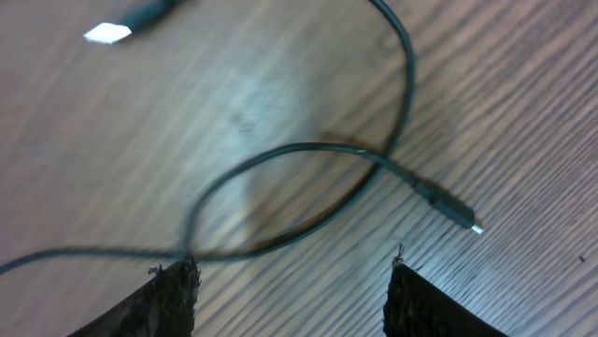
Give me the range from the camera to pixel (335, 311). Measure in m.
Its depth is about 0.169 m.

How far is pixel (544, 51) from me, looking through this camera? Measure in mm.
Somewhere near 145 mm.

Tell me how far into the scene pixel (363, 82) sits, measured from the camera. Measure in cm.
That's 15.1 cm.

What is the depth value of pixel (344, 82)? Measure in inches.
That's 6.0 in.

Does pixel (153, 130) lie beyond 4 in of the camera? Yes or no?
yes

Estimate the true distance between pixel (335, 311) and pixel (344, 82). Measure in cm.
12.4 cm or so.

